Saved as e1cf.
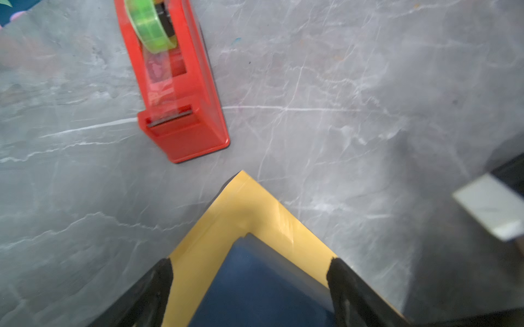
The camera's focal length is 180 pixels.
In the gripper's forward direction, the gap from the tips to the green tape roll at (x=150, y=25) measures 10 cm.
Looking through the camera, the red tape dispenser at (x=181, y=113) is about 12 cm away.
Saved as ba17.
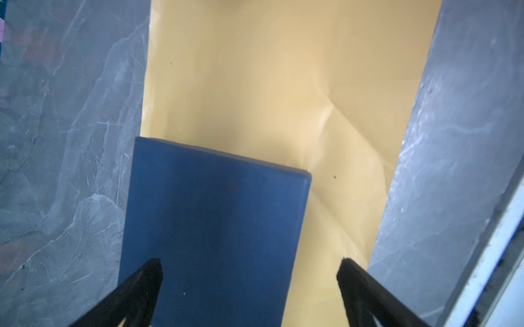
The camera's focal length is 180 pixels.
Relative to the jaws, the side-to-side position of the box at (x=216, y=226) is 2 cm left.
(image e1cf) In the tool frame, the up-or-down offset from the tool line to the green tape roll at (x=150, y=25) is 11 cm up.
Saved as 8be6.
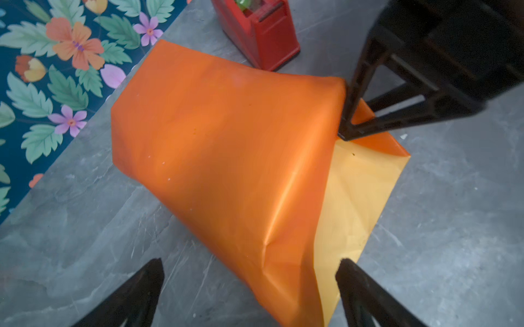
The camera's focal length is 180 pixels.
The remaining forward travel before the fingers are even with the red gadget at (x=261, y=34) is 19 cm.
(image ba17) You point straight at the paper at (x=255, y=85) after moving 1 cm right and 7 cm up.
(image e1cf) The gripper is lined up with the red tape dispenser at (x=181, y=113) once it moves 5 cm left and 6 cm up.
